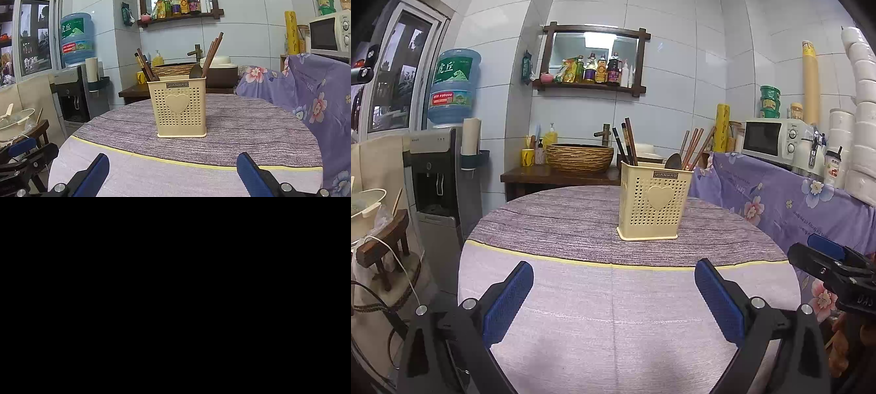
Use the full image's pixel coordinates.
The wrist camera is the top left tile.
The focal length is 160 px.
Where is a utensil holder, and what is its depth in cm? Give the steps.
Position in the image: (178, 108)
Opposite edges: (152, 106), (205, 105)
Apparent span = √((205 - 152)² + (106 - 105)²) = 53 px
Actual span ≈ 12.9 cm
Distance = focal length · actual span / apparent span = 160 · 12.9 / 53 = 38.9 cm
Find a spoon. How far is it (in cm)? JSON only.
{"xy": [195, 72], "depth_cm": 39.9}
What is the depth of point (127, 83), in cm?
123.8
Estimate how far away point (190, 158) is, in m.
0.328
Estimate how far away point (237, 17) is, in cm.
110.8
